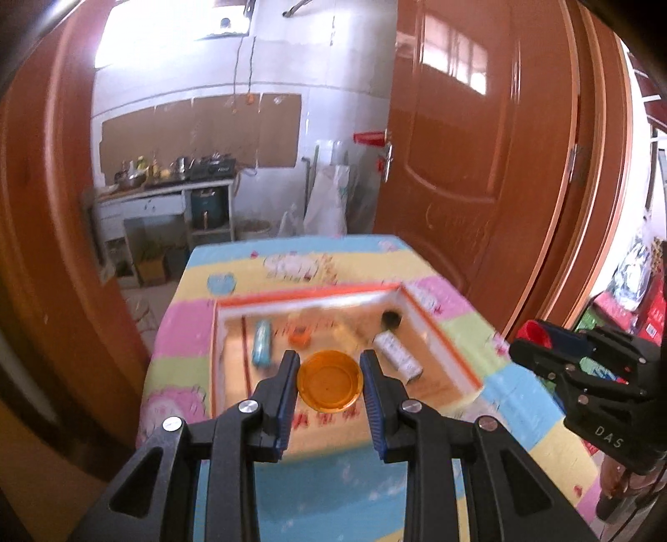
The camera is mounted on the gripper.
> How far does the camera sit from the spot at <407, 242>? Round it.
40 in
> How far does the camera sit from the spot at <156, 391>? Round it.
9 in
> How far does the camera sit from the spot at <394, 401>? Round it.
3 in
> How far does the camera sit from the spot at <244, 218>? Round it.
80 in
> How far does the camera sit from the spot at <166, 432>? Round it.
2 in
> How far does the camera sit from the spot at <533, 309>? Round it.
21 in
